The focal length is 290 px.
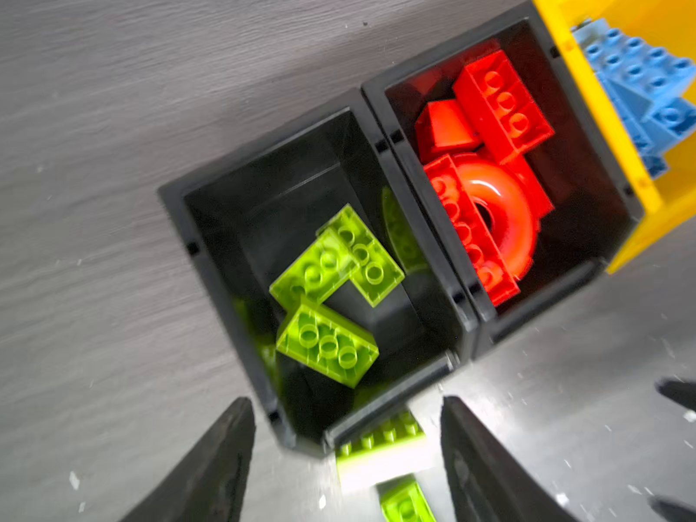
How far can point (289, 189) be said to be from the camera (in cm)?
22.7

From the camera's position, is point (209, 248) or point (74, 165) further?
point (74, 165)

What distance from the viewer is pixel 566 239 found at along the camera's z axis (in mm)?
224

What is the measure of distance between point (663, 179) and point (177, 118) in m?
0.40

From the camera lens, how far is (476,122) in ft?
0.66

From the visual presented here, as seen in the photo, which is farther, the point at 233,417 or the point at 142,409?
the point at 142,409

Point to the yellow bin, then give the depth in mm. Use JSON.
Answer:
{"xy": [684, 181], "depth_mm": 230}

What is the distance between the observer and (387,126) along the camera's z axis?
0.16 metres

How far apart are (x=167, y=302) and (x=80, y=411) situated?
0.303ft

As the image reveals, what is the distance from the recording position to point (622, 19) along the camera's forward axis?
22.0 cm

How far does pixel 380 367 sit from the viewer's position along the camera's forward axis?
22.2cm

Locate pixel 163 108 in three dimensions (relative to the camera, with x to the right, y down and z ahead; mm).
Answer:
(-147, -113, 225)

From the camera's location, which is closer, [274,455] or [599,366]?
[274,455]

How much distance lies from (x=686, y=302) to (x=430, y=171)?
0.885 feet

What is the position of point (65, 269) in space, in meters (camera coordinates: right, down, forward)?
(-0.211, 0.006, 0.214)

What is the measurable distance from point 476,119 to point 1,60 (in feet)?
1.18

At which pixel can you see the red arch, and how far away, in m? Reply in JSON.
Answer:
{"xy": [499, 216], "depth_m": 0.207}

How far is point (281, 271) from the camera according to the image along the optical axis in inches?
8.88

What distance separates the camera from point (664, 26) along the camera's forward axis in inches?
8.03
